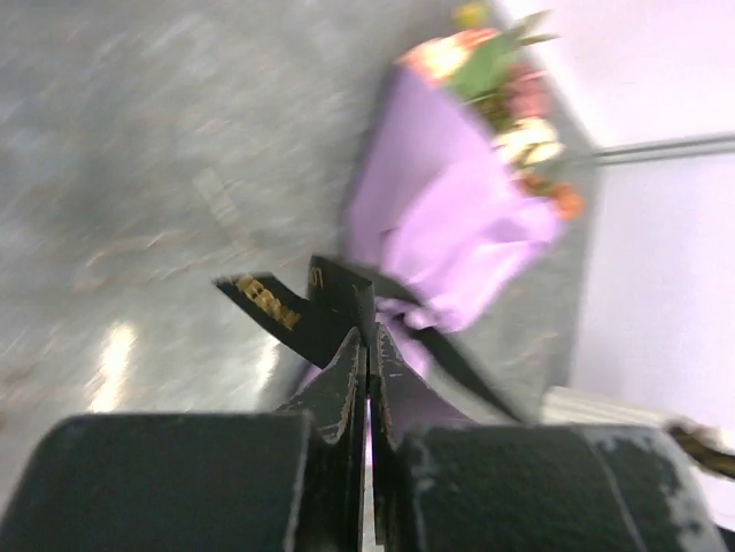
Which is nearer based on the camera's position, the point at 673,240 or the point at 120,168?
the point at 120,168

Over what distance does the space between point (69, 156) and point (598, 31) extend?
668 mm

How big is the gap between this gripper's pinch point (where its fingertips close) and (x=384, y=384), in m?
0.06

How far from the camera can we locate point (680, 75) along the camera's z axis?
67.3cm

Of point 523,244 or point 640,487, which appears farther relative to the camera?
point 523,244

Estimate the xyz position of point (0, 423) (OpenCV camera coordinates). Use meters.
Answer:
(-0.199, 0.077, 0.237)

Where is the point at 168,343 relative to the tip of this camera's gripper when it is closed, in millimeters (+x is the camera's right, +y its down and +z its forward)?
(-135, 25, 148)

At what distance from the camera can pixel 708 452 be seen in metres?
0.59

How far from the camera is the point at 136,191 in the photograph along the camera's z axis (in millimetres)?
279

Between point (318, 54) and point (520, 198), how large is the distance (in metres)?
0.21

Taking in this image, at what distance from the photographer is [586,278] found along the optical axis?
33.96 inches

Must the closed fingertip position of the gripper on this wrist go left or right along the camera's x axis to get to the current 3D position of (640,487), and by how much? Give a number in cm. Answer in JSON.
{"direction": "right", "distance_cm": 2.0}

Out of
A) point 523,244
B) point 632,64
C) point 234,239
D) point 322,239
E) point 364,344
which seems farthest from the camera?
point 632,64

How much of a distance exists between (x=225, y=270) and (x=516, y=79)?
34.5 centimetres

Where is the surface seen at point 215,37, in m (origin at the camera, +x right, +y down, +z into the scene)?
(-0.110, -0.167, 0.310)

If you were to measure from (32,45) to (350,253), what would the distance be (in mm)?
247

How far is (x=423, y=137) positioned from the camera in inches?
14.95

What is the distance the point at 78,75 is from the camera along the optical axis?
254 millimetres

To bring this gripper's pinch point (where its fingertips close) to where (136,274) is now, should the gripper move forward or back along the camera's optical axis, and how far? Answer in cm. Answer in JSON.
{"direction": "forward", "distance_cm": 13.2}

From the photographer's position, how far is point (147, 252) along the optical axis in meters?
0.29

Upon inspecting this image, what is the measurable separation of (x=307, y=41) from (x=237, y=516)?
1.310 ft

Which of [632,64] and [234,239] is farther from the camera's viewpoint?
[632,64]

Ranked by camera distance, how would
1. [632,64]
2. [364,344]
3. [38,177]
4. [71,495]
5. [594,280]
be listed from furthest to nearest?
[594,280] > [632,64] > [38,177] > [364,344] > [71,495]

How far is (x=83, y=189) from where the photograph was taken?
25.8 cm

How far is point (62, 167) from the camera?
25.0 centimetres

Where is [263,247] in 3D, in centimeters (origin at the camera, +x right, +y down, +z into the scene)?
(-8.5, -2.3, 34.7)

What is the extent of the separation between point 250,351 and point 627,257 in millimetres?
771
